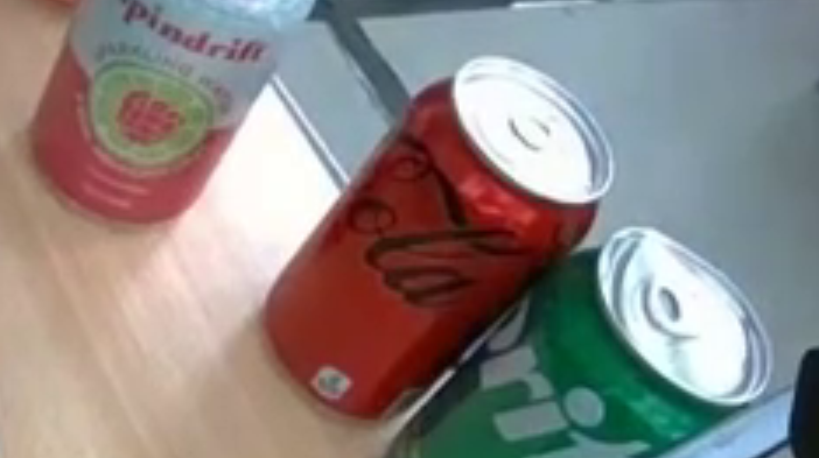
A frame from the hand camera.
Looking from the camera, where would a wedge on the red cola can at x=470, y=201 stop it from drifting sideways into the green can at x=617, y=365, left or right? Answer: right
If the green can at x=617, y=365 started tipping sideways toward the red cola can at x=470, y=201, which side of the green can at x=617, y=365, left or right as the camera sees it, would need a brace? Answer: left
